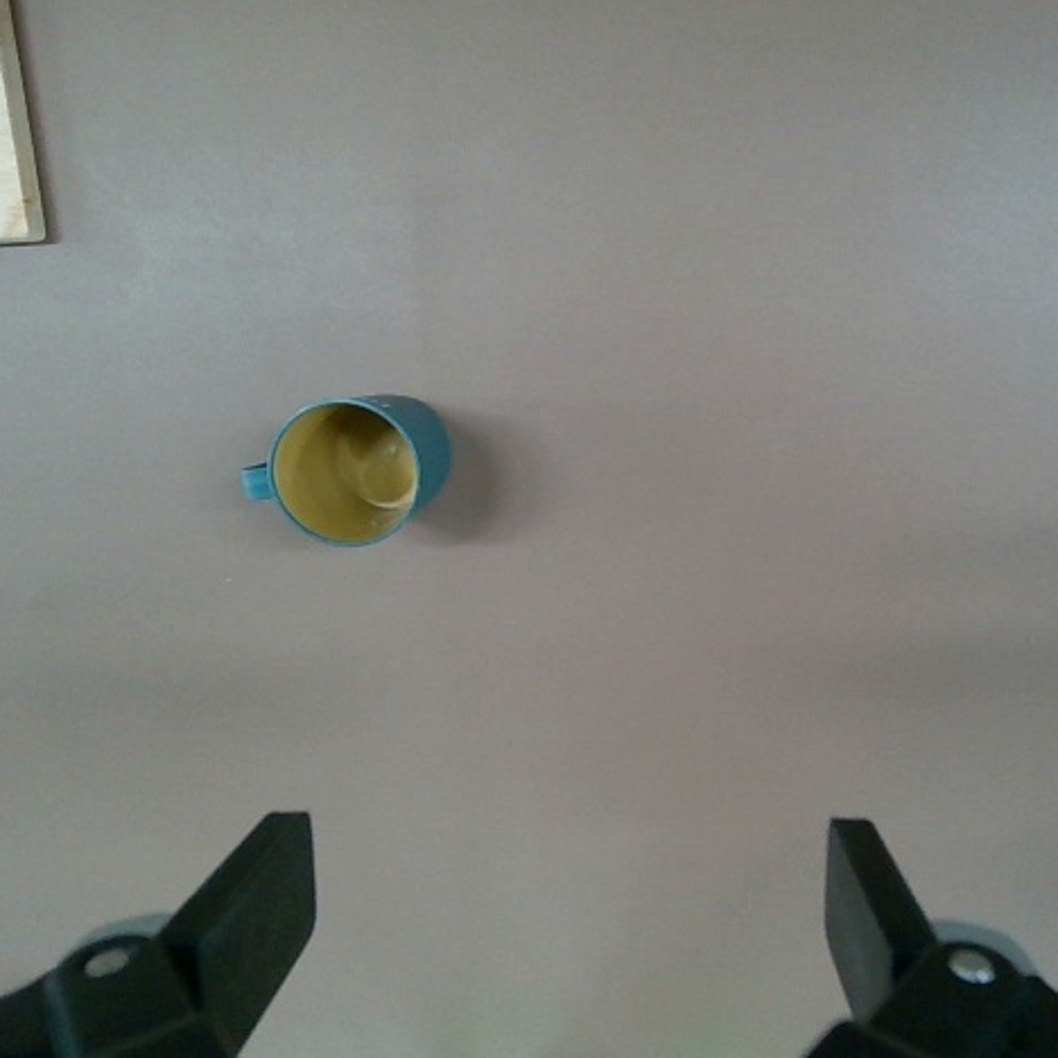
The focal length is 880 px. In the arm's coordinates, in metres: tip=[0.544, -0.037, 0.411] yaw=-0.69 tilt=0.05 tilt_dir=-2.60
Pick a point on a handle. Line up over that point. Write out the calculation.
Handle: pixel (256, 482)
Going straight down, the gripper lands at: (624, 506)
Gap right in the picture ≈ -0.204 m
Gap up in the picture ≈ 0.027 m
Picture right, in the arm's axes = (cos(yaw), sin(yaw)) = (cos(-0.69), sin(-0.69)) = (0.771, -0.637)
Picture up, in the arm's axes = (-sin(yaw), cos(yaw)) = (0.637, 0.771)
Move = gap right · picture right + gap up · picture up = -0.204 · (0.771, -0.637) + 0.027 · (0.637, 0.771) = (-0.140, 0.151) m
Goal = tip + move = (0.544, -0.037) + (-0.140, 0.151) = (0.404, 0.114) m
Distance to move = √((-0.140)² + 0.151²) = 0.206 m
Lined up before the move (within 0.02 m)? 0.206 ≥ 0.02, so no
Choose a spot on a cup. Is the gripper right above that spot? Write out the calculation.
Cup: pixel (356, 464)
Going straight down, the gripper lands at: (624, 506)
Gap right in the picture ≈ -0.173 m
Gap up in the picture ≈ 0.029 m
Picture right, in the arm's axes = (cos(yaw), sin(yaw)) = (cos(-0.69), sin(-0.69)) = (0.771, -0.637)
Picture up, in the arm's axes = (-sin(yaw), cos(yaw)) = (0.637, 0.771)
Move = gap right · picture right + gap up · picture up = -0.173 · (0.771, -0.637) + 0.029 · (0.637, 0.771) = (-0.115, 0.133) m
Goal = tip + move = (0.544, -0.037) + (-0.115, 0.133) = (0.429, 0.096) m
Distance to move = √((-0.115)² + 0.133²) = 0.176 m
Lined up (within 0.02 m)? 0.176 ≥ 0.02, so no
